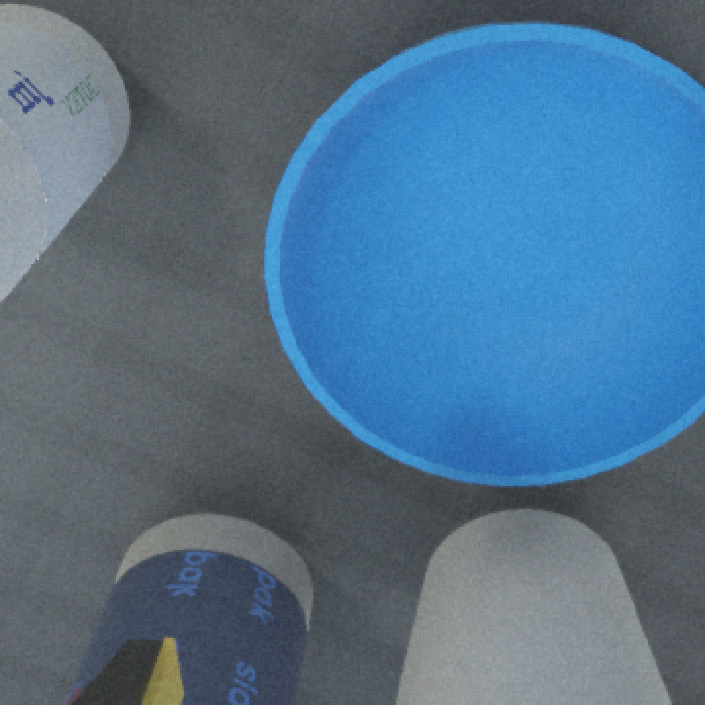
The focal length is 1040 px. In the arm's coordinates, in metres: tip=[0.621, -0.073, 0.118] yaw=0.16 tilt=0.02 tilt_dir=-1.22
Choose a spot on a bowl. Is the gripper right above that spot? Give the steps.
Bowl: at (521, 253)
Spot straight below the gripper: (500, 247)
Error right in the picture: about 0.005 m
Error up in the picture: about -0.002 m
Picture right, in the arm's axes = (cos(yaw), sin(yaw)) = (cos(0.16), sin(0.16)) = (0.987, 0.159)
Picture up, in the arm's axes = (-sin(yaw), cos(yaw)) = (-0.159, 0.987)
Move = error right * picture right + error up * picture up = 0.005 * (0.987, 0.159) + (-0.002) * (-0.159, 0.987) = (0.005, -0.001) m
New position = tip + move = (0.621, -0.073) + (0.005, -0.001) = (0.626, -0.074) m
Distance to move = sqrt(0.005^2 + (-0.001)^2) = 0.005 m
Lined up (within 0.02 m)? 0.005 < 0.02, so yes
